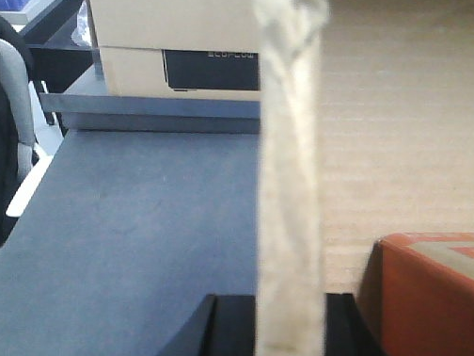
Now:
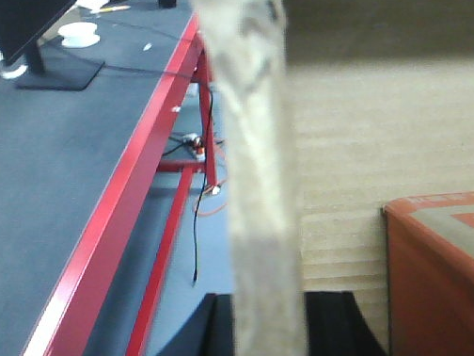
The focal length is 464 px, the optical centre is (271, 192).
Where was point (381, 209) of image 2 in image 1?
[375, 244]
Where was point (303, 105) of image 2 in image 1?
hidden
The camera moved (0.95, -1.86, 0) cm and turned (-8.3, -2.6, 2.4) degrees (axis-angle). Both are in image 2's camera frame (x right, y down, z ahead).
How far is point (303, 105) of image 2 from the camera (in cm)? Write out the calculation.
Same point in image 1: hidden, so can't triangulate
Depth by eye ≈ 23.4 cm
